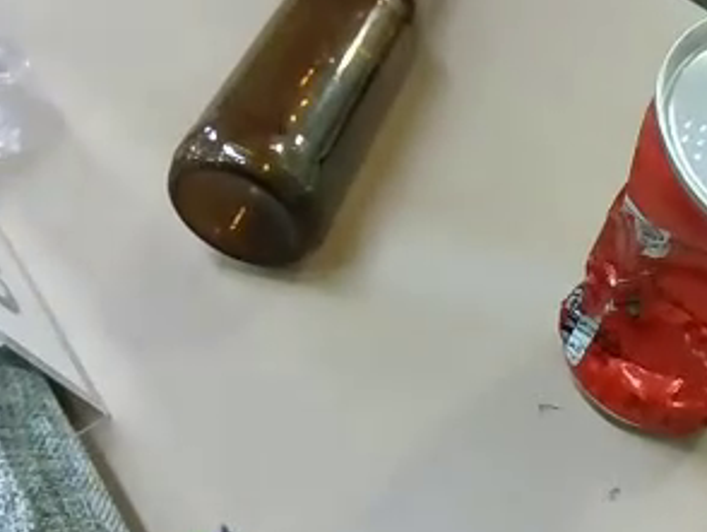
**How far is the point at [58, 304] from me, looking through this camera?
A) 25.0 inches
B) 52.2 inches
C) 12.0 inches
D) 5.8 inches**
C)

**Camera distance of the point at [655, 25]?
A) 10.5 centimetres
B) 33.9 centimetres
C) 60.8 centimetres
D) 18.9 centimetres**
B)

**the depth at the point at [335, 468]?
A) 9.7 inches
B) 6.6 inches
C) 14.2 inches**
A)

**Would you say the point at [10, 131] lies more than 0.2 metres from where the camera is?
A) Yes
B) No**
A)

